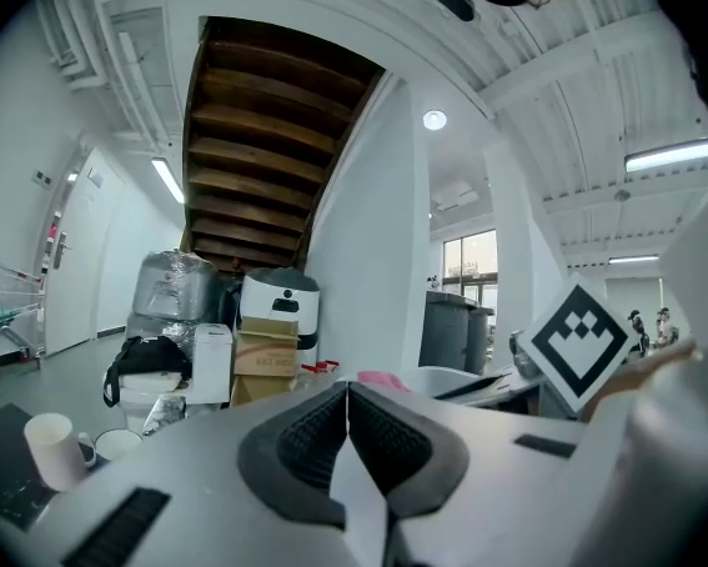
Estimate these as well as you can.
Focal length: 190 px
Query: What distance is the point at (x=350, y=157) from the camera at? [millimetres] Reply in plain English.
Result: The camera is separated from the point at (x=350, y=157) by 1575 millimetres.
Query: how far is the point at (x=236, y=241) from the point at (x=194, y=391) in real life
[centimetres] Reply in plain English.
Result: The Euclidean distance from the point at (x=194, y=391) to the point at (x=236, y=241) measures 176.1 centimetres.
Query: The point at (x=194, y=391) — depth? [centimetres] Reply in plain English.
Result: The point at (x=194, y=391) sits 59.5 centimetres from the camera.
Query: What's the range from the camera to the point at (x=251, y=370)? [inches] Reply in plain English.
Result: From the lens, the point at (x=251, y=370) is about 31.2 inches away.
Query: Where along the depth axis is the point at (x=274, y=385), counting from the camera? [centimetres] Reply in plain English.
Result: In this image, the depth of the point at (x=274, y=385) is roughly 86.1 centimetres.
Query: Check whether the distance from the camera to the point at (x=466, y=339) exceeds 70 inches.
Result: no
